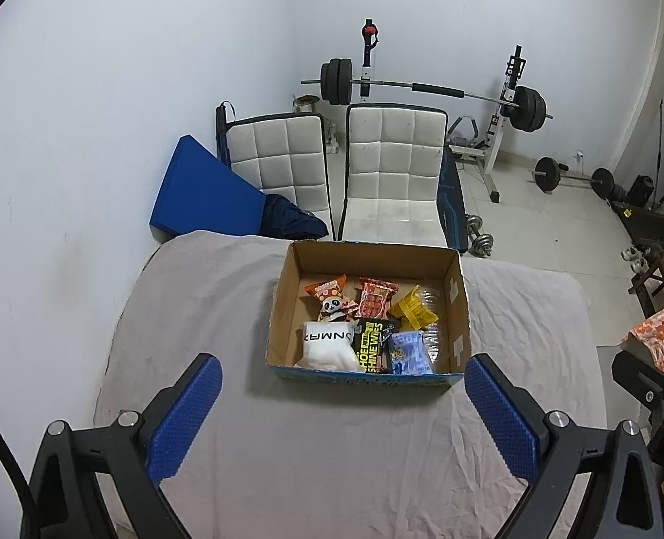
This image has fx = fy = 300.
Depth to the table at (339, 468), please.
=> Somewhere near 42.4 centimetres.
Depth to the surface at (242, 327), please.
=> Somewhere near 59.1 centimetres.
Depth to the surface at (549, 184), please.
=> Somewhere near 185.7 centimetres.
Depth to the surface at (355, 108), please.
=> Somewhere near 98.4 centimetres.
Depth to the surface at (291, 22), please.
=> Somewhere near 139.7 centimetres.
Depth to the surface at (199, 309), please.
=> Somewhere near 60.8 centimetres.
